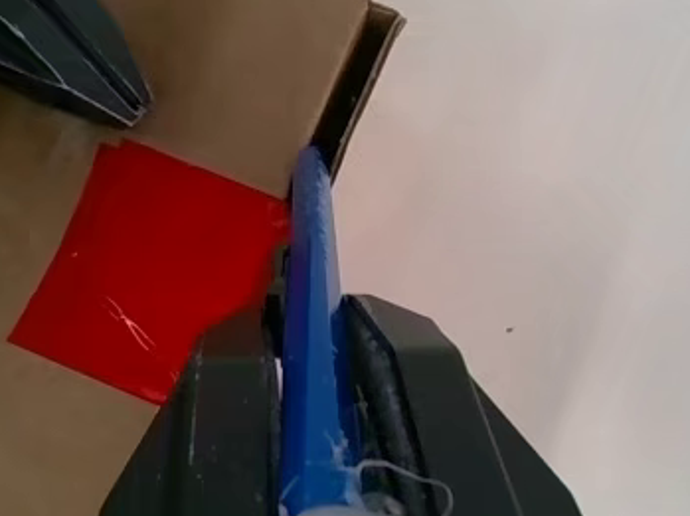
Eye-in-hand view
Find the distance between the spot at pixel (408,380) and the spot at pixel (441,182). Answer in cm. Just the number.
14.9
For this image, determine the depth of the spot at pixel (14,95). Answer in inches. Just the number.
5.5
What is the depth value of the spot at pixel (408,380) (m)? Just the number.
0.072
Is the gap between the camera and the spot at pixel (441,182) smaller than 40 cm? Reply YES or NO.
YES.
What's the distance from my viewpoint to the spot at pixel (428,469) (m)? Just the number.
0.065
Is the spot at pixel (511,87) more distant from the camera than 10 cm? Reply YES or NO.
YES.
